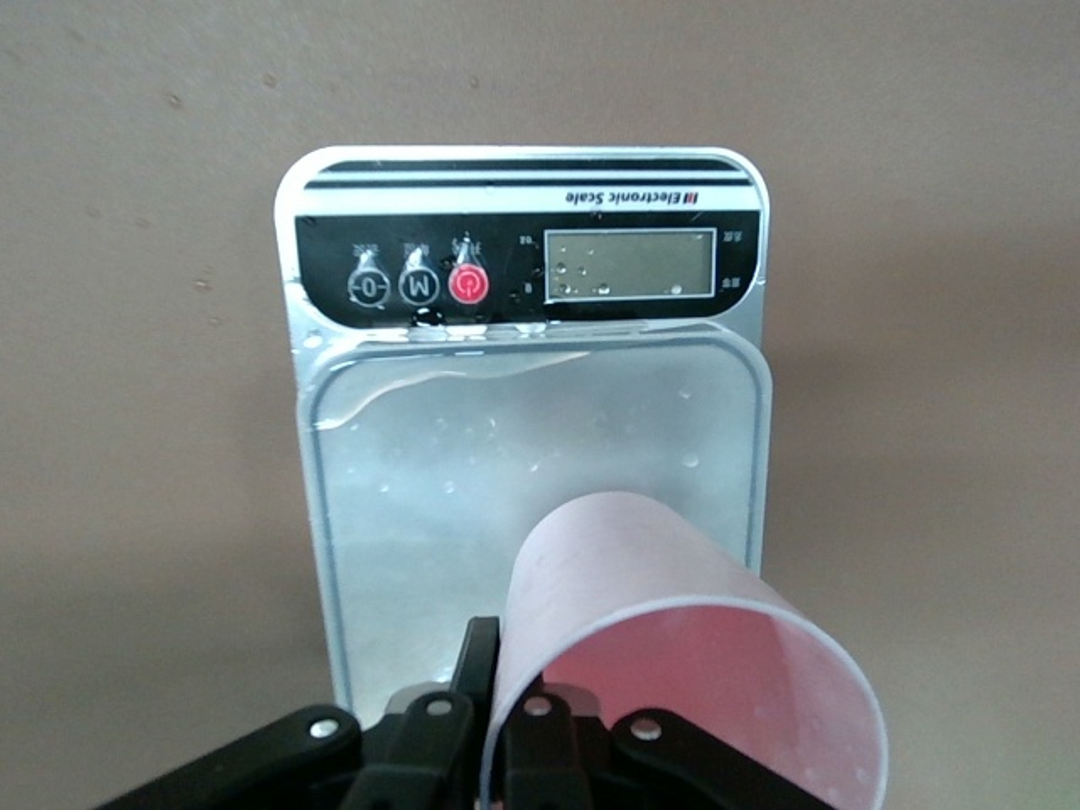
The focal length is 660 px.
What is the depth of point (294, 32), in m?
0.19
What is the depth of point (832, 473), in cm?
25.6
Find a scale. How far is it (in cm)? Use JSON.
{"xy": [527, 324], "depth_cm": 20.1}
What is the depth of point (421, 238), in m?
0.19
